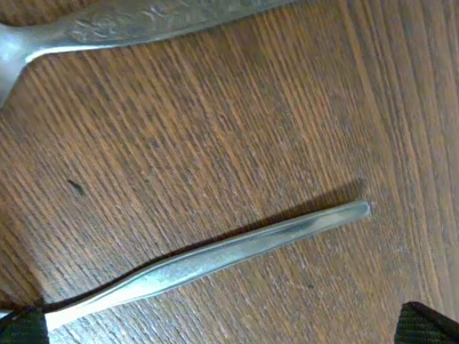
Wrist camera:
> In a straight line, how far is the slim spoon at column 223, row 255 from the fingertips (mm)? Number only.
21
